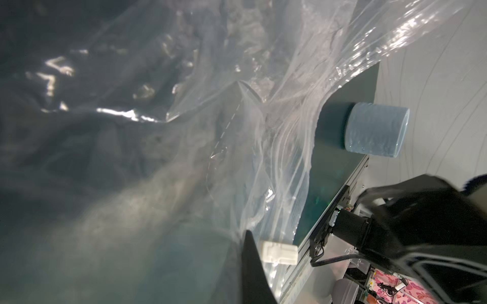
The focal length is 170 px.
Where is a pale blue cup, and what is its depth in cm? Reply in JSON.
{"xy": [377, 129], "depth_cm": 32.4}
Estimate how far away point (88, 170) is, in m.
0.08
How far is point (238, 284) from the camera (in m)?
0.06
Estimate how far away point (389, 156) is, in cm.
32.7
